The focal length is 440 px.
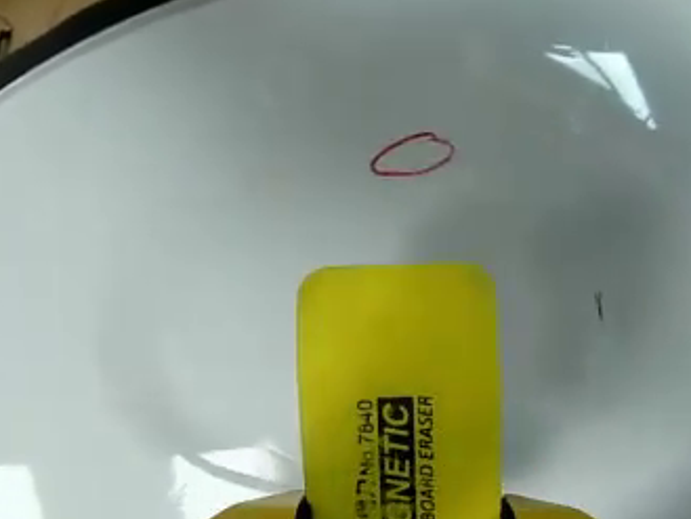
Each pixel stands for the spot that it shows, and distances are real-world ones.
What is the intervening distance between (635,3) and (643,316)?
212 millimetres

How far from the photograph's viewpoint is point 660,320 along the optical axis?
0.563ft

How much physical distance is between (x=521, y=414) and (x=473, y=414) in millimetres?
104

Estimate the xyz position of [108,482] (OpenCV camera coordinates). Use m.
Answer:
(-0.131, 0.112, 0.189)

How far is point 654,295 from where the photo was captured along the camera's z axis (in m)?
0.17

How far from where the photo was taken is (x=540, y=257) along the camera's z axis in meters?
0.19

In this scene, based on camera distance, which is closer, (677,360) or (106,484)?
(677,360)

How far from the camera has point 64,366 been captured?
0.674ft

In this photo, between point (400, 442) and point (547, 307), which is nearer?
point (400, 442)

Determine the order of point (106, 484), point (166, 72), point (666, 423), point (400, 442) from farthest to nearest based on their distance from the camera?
point (166, 72), point (106, 484), point (666, 423), point (400, 442)

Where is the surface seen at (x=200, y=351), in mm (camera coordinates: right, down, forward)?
(-69, 41, 196)

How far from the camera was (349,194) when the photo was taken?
0.20 m

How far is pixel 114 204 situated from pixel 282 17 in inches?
5.54

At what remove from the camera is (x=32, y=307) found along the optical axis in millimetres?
216

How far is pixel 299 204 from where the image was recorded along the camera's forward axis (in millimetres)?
205

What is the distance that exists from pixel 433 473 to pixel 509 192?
146mm

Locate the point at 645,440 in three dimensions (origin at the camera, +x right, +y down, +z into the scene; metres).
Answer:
(0.140, 0.083, 0.160)

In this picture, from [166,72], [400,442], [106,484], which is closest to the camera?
[400,442]

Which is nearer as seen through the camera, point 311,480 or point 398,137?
point 311,480

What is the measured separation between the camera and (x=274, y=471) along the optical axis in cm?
18.1

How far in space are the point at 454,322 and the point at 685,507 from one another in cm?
19.0

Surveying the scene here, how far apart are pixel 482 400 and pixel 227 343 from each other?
137mm

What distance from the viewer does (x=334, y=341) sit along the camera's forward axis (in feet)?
0.31
